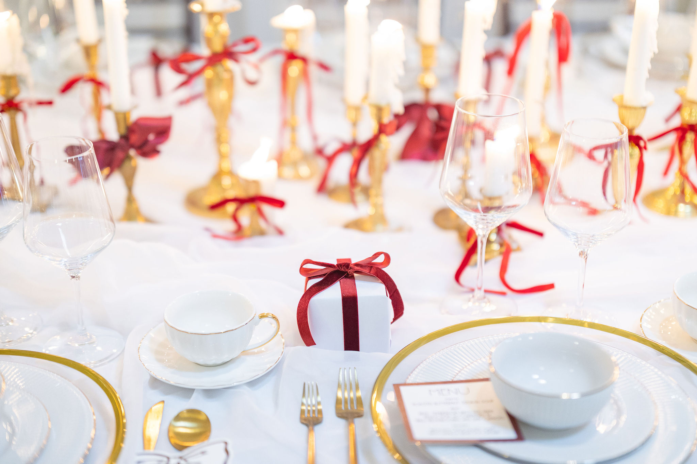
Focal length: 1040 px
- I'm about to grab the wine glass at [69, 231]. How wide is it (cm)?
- 8.9 centimeters
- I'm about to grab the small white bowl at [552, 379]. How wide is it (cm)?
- 10.7 centimeters
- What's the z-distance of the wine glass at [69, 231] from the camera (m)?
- Looks like 1.049 meters.
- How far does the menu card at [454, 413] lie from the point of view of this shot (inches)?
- That's 35.2 inches.
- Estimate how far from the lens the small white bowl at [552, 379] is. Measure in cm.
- 93.3 centimeters, roughly.
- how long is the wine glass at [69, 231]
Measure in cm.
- Around 23.1 centimeters, longest side.
